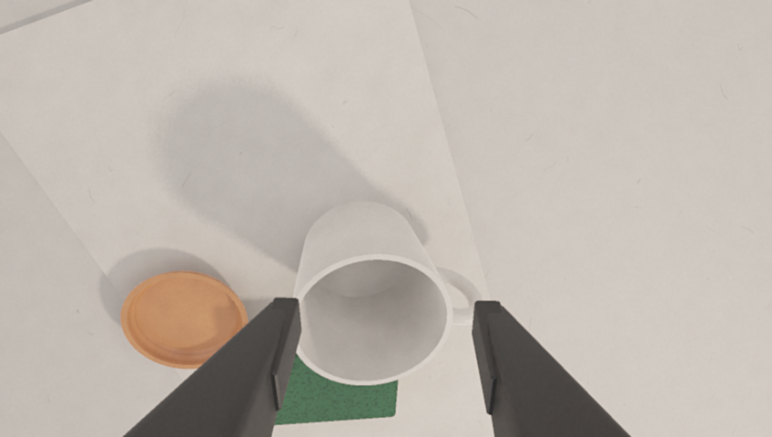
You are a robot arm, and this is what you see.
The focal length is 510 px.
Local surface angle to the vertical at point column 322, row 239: 5°
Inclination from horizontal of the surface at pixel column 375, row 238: 85°
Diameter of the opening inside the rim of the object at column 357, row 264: 86 mm
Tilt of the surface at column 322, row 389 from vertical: 90°
